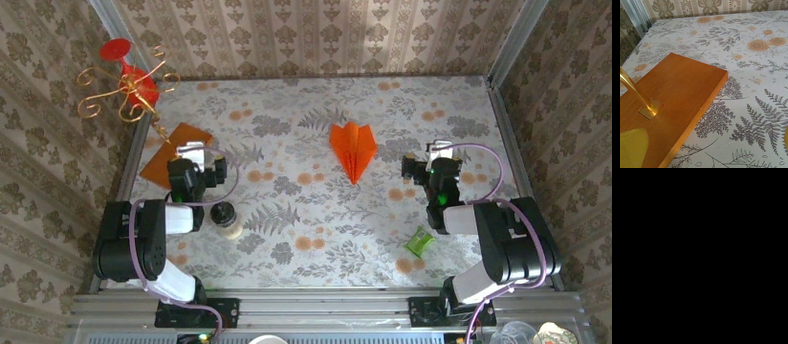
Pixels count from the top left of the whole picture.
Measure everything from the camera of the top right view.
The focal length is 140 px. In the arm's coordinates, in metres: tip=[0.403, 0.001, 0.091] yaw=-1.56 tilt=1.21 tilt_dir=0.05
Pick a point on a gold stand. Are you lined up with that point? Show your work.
Gold stand: pixel (624, 82)
Spot straight below the gripper: (722, 162)
Offset right in the image ≈ -0.093 m
Offset up in the image ≈ 0.058 m
Image right, in the arm's axes = (cos(yaw), sin(yaw)) = (cos(-1.56), sin(-1.56)) = (0.011, -1.000)
Image up, in the arm's axes = (-sin(yaw), cos(yaw)) = (1.000, 0.011)
Move = offset right × image right + offset up × image up = -0.093 × (0.011, -1.000) + 0.058 × (1.000, 0.011) = (0.057, 0.094) m
Goal = tip + move = (0.403, 0.001) + (0.057, 0.094) = (0.460, 0.095) m
Length of the move = √(0.057² + 0.094²) = 0.110 m
Lined up (within 0.02 m)? 0.110 ≥ 0.02, so no
